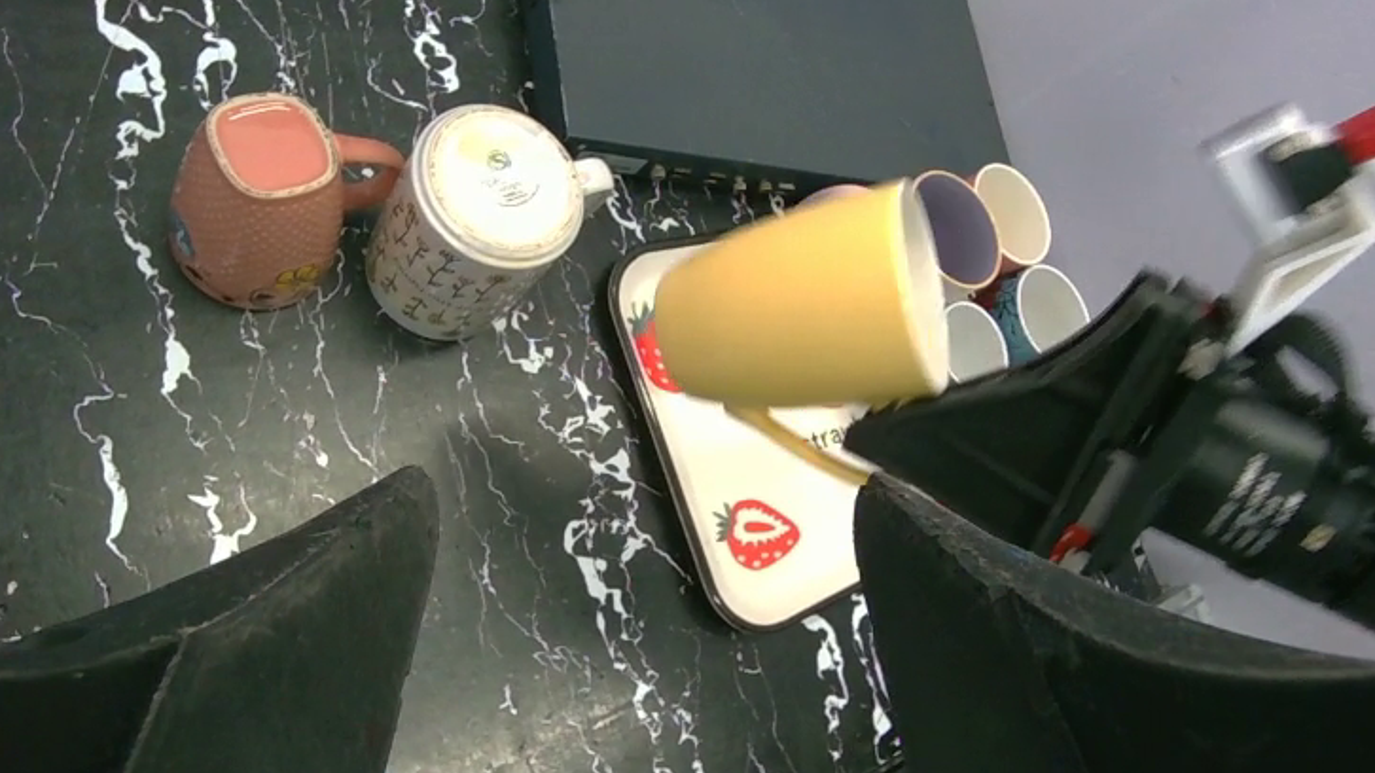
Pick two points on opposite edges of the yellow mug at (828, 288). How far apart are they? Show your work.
True size ≈ 10.9 cm
Edge pixels: (752, 425), (887, 184)
Size in the image = √((887 - 752)² + (425 - 184)²) = 276 px
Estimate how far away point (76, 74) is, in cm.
41.7
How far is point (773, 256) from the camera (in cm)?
30.1
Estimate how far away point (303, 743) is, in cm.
9.3
